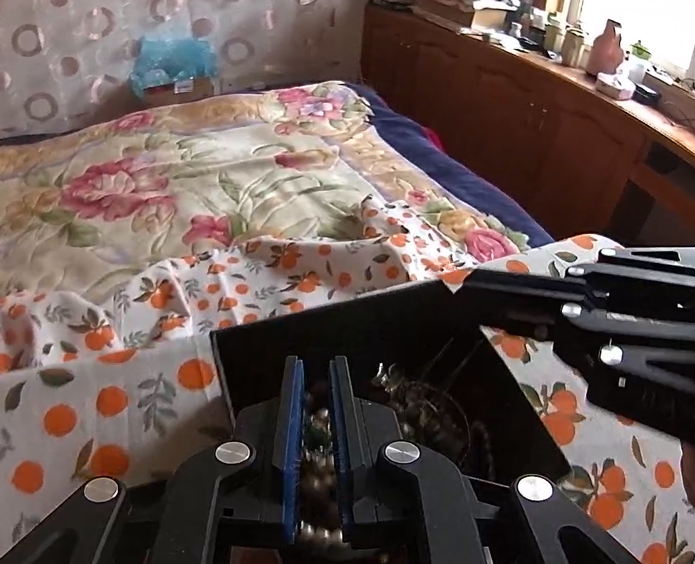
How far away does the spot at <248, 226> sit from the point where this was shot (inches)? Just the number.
30.8
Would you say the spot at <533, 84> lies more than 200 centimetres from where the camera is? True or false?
false
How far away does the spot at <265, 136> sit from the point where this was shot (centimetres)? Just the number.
108.0
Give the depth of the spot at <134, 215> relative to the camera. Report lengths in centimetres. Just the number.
77.8
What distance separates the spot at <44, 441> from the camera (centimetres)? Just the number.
18.2
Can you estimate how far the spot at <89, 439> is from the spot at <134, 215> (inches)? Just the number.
27.2
